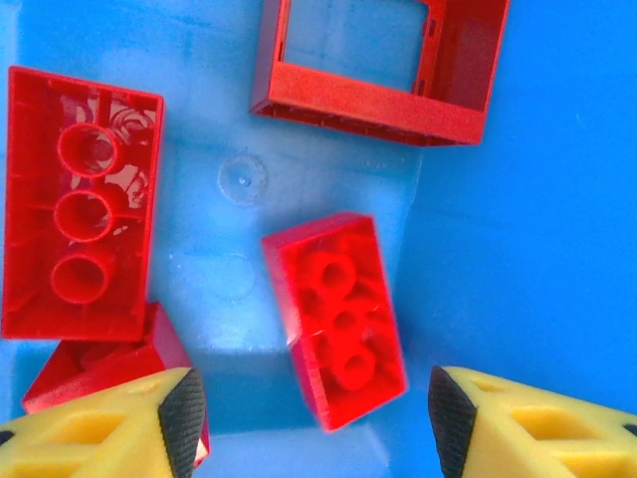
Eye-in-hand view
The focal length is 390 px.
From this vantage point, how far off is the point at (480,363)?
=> 0.115 metres.
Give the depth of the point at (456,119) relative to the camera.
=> 0.112 metres.
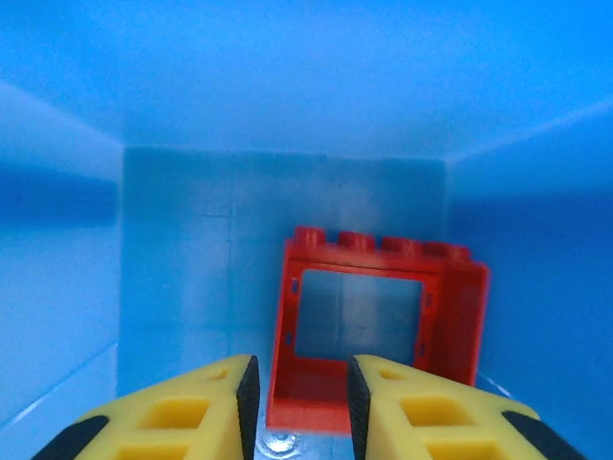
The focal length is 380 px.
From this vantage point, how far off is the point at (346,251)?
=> 0.113 metres.
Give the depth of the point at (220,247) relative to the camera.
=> 0.140 metres.
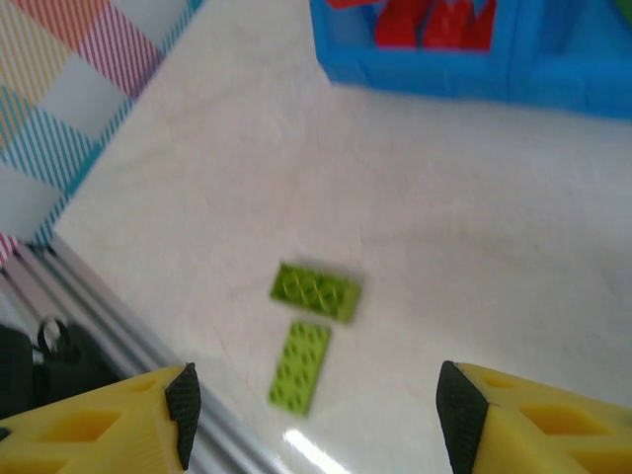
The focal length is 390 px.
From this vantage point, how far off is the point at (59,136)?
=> 0.537 metres.
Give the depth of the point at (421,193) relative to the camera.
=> 0.296 metres.
